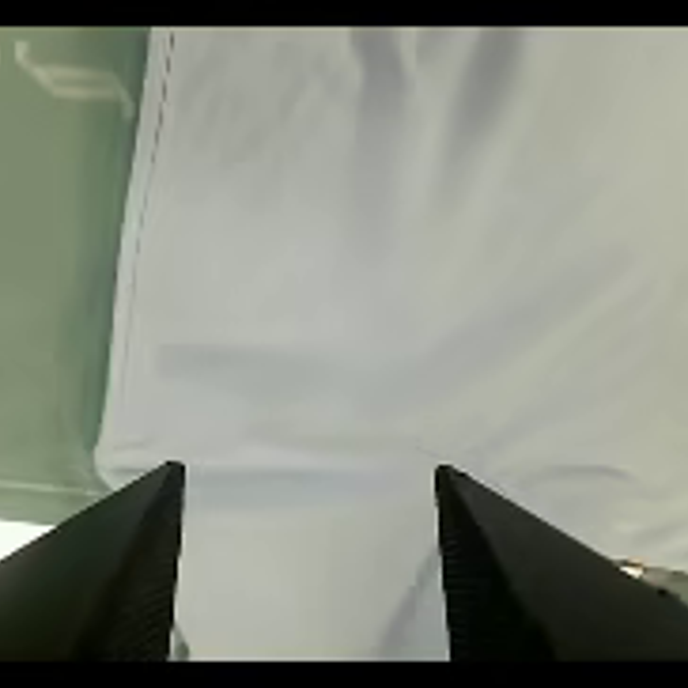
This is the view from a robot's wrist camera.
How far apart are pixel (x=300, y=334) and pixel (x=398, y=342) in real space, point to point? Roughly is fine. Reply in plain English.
Pixel (x=398, y=342) lies at a distance from pixel (x=300, y=334) of about 4 cm.
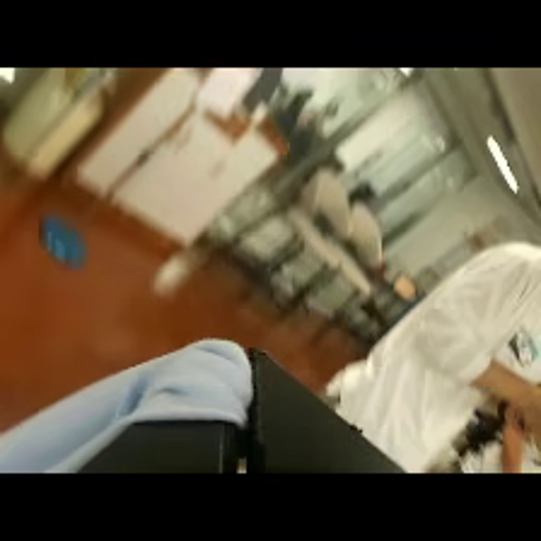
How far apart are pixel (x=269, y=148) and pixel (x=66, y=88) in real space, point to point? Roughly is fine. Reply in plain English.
Pixel (x=66, y=88) lies at a distance from pixel (x=269, y=148) of about 108 cm.
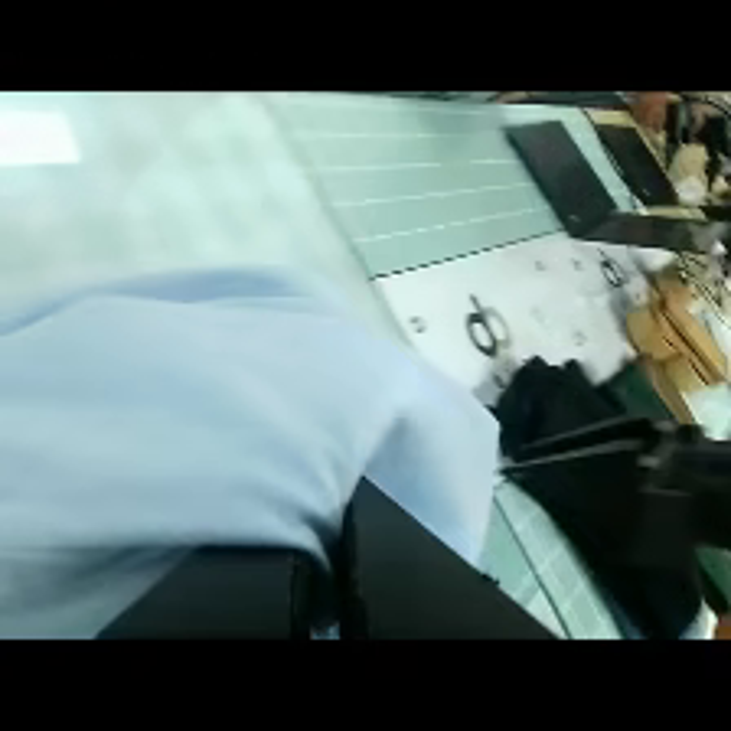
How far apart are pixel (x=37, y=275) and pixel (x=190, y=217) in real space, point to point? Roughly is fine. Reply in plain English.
Pixel (x=190, y=217) lies at a distance from pixel (x=37, y=275) of about 18 cm.
